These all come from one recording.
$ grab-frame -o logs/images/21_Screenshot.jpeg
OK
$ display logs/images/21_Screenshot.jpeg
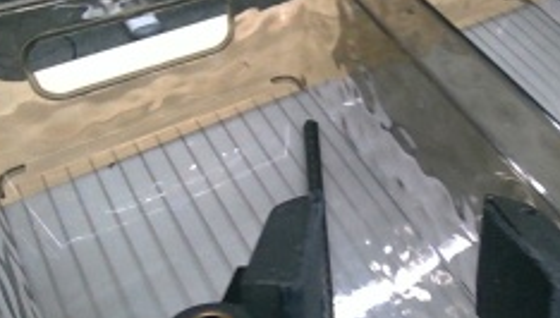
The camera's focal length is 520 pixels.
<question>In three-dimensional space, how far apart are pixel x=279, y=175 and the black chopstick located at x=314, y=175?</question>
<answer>1.7 centimeters</answer>
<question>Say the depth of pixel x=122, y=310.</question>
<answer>20.5 centimeters</answer>
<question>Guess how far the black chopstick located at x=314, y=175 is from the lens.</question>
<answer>24.2 centimeters</answer>
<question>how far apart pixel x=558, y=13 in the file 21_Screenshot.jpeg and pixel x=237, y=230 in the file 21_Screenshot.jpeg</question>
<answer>25.8 centimeters</answer>
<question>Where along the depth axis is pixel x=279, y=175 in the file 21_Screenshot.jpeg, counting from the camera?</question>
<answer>24.4 centimeters</answer>
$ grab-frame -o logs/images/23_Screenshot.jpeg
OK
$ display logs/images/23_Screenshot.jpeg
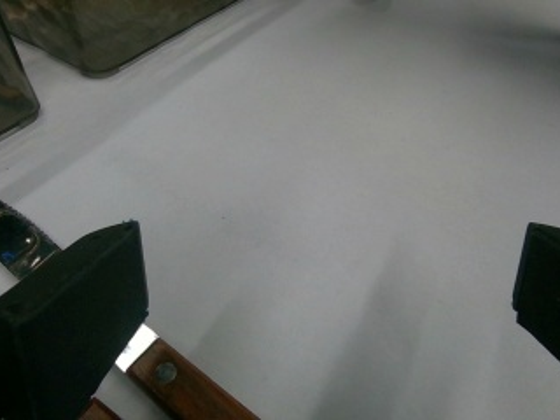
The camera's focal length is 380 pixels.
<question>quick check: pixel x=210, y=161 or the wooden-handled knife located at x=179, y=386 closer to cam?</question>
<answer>the wooden-handled knife located at x=179, y=386</answer>
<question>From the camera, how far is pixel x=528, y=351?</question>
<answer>13.4 centimeters</answer>
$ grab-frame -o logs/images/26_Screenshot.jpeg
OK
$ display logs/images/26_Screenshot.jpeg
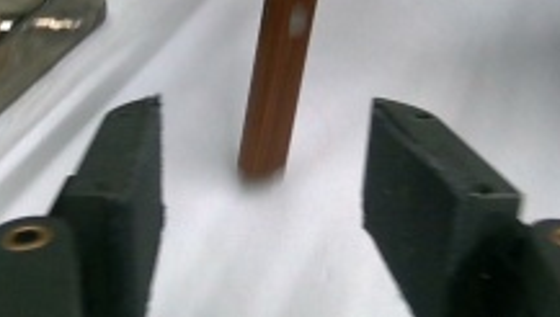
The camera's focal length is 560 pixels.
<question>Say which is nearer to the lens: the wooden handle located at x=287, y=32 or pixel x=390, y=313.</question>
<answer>the wooden handle located at x=287, y=32</answer>
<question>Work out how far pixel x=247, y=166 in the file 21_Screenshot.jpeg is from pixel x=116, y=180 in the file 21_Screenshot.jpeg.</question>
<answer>5.8 centimeters</answer>
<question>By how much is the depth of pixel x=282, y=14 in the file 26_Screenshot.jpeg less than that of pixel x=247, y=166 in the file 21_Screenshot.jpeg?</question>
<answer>9.5 centimeters</answer>
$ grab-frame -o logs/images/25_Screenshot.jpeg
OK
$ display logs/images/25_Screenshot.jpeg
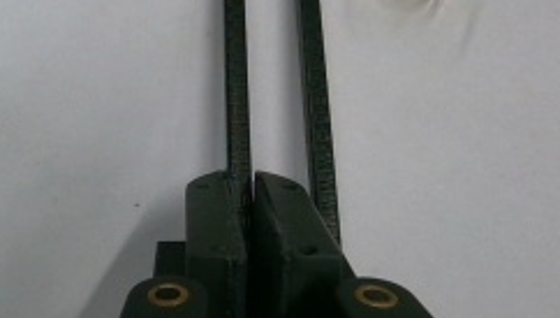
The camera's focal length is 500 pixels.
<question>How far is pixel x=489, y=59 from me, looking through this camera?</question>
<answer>15.1 centimeters</answer>
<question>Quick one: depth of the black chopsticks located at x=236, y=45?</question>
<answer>13.2 centimeters</answer>
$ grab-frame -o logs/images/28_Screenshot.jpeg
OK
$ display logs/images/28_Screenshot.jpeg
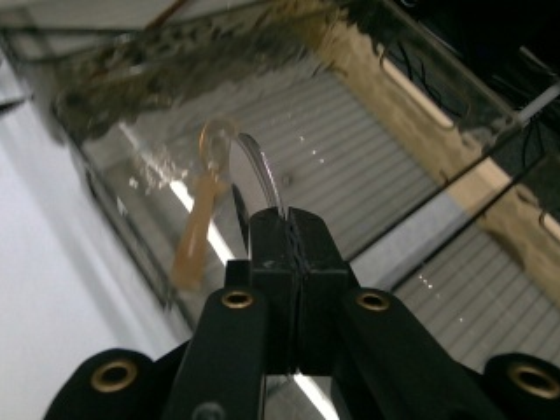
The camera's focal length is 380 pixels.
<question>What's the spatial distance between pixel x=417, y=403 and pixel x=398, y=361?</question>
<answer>0.7 centimeters</answer>
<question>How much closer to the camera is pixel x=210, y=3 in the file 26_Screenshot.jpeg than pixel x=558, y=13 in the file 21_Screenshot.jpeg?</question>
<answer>6.8 centimeters</answer>
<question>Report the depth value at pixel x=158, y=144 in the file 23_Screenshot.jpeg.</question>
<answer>17.3 centimeters</answer>
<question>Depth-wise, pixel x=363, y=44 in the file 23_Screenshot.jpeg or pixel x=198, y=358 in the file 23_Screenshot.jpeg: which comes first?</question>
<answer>pixel x=198, y=358 in the file 23_Screenshot.jpeg</answer>
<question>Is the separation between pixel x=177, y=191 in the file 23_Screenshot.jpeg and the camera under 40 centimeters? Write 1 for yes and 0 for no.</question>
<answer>1</answer>
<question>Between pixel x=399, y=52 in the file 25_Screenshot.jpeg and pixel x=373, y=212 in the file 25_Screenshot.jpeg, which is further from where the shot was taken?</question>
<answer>pixel x=399, y=52 in the file 25_Screenshot.jpeg</answer>
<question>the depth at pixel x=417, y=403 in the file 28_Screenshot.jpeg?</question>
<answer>5.0 centimeters</answer>
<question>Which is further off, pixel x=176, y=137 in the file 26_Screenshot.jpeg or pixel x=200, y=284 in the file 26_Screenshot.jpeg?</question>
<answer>pixel x=176, y=137 in the file 26_Screenshot.jpeg</answer>
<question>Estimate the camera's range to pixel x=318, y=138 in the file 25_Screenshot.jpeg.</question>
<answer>12.6 centimeters</answer>
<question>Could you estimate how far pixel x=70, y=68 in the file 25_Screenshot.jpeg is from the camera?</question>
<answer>12.1 centimeters</answer>
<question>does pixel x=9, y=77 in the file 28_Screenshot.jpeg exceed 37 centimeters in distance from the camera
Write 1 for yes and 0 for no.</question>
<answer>0</answer>
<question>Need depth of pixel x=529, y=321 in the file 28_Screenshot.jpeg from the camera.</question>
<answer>29.1 centimeters</answer>
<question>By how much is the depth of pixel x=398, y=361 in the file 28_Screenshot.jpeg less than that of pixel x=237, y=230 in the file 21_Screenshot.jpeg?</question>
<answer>16.9 centimeters</answer>
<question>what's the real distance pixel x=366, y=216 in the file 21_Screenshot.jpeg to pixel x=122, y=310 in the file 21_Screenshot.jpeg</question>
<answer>10.7 centimeters</answer>
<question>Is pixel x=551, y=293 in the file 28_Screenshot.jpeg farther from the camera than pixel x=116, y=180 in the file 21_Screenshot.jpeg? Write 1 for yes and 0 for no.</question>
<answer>1</answer>
